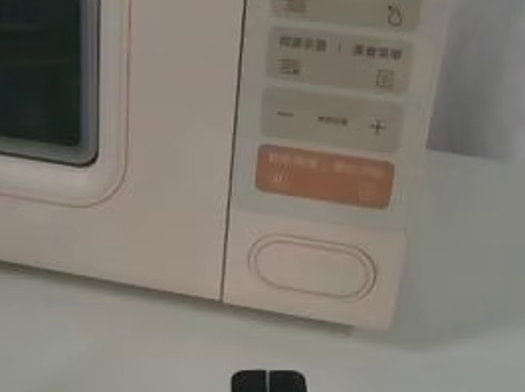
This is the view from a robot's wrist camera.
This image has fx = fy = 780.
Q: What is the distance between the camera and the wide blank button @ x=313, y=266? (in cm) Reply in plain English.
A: The wide blank button @ x=313, y=266 has a depth from the camera of 35.7 cm.
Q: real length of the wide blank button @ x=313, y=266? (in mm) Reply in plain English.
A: Measured along its longest side, the wide blank button @ x=313, y=266 is about 59 mm.
